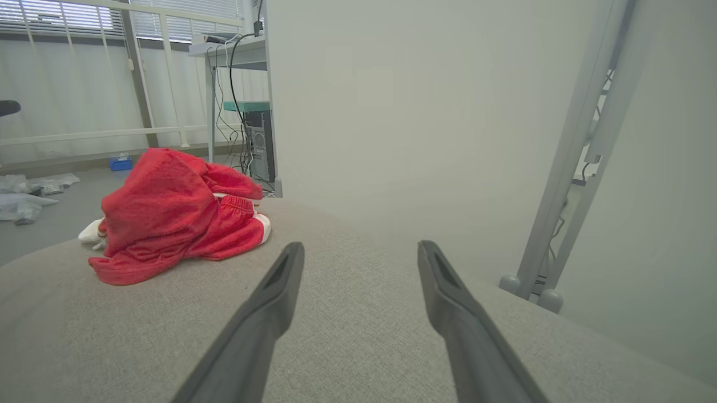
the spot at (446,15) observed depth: 536 mm.
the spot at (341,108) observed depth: 788 mm.
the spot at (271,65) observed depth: 968 mm.
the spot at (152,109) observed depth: 1781 mm.
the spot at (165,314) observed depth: 255 mm.
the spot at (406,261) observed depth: 377 mm.
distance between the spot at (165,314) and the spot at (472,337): 287 mm.
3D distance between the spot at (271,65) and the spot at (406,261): 887 mm.
